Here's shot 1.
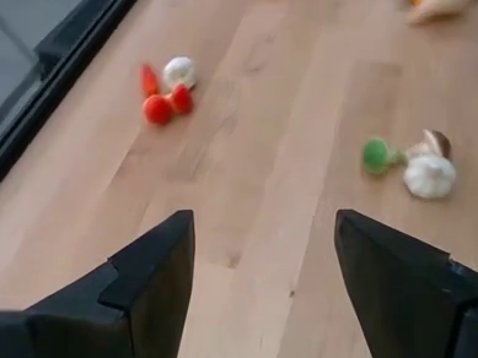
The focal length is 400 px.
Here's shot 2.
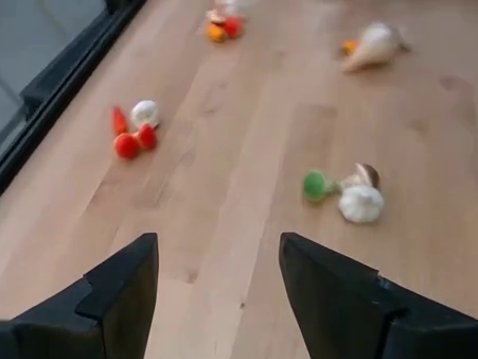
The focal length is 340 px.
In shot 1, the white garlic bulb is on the right.
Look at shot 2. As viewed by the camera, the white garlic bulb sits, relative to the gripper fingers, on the right.
